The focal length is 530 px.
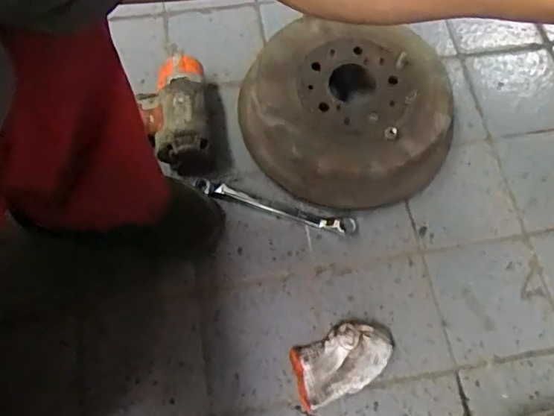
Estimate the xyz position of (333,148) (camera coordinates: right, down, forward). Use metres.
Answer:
(0.075, -0.079, 0.710)

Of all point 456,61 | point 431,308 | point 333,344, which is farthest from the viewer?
point 456,61

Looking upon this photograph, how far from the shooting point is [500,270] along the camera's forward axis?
72.4 centimetres

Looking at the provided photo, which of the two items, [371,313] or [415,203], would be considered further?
[415,203]

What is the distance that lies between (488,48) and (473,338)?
1.611 feet

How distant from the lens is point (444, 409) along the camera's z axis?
2.116 ft

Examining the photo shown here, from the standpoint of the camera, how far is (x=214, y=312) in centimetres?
68.6

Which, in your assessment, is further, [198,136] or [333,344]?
[198,136]

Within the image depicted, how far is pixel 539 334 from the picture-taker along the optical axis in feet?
2.248

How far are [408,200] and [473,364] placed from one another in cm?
23.8

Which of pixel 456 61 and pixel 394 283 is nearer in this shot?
pixel 394 283

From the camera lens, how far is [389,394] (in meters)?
0.646

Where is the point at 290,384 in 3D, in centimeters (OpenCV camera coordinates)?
(1.7, 21.5, 64.9)

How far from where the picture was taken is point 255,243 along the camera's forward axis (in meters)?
0.718

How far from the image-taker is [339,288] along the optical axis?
69.8 centimetres

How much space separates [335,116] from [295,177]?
3.90 inches

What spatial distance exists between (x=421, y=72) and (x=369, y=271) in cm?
29.3

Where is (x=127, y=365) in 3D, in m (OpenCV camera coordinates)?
(-0.185, 0.196, 0.660)

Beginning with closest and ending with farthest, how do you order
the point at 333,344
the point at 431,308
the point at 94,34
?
the point at 94,34 → the point at 333,344 → the point at 431,308

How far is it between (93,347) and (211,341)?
0.149 meters

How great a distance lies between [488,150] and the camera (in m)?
0.807

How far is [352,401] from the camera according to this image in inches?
25.18

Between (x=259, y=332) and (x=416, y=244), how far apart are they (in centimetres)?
25.5
